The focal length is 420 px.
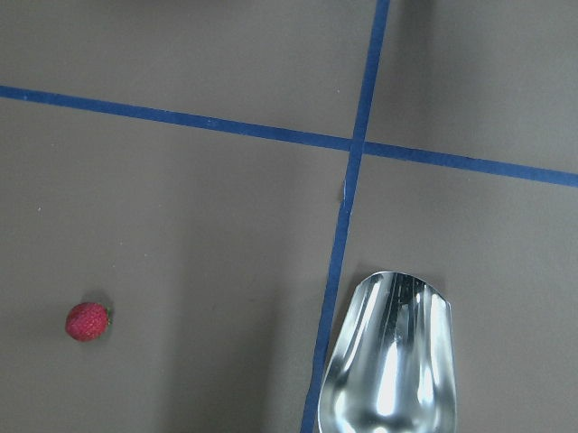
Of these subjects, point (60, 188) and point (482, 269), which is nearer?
point (482, 269)

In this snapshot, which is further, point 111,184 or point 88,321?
point 111,184

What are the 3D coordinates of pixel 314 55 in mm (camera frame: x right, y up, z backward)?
(20, 129, -336)

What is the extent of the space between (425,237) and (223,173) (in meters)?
0.171

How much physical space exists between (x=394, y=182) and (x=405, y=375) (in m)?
0.147

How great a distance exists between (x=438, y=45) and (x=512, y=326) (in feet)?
0.745

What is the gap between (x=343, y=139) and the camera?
33.5 centimetres

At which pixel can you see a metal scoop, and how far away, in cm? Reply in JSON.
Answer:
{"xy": [388, 362], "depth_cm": 31.3}

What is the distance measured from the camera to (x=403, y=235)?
33.2 cm

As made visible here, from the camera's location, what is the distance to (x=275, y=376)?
34.2 centimetres

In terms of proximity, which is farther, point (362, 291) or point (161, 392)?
point (161, 392)

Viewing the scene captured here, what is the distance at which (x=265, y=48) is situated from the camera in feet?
1.115

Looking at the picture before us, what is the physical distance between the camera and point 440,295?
0.324 m

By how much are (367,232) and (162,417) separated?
231 millimetres

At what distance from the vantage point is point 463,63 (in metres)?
0.326

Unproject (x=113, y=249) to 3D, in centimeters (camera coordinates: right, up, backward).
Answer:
(-15.0, -2.9, -35.4)

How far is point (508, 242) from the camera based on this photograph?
32.4 cm

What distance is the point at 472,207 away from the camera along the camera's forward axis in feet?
1.071
